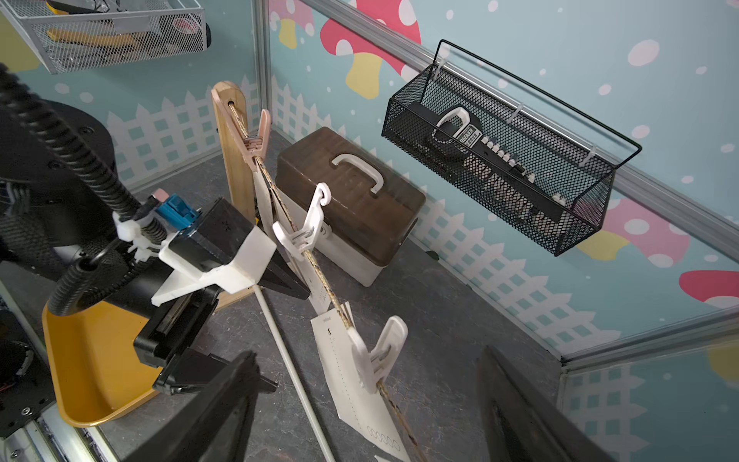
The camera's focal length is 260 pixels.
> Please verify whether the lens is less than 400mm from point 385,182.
no
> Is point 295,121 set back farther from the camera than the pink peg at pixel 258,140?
yes
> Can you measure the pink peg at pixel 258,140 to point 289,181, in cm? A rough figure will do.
Somewhere around 35cm.
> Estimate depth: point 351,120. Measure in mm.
Close to 756mm.
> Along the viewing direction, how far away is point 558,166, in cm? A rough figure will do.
It's 45cm away.
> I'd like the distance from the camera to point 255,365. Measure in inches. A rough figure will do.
Estimated at 4in.
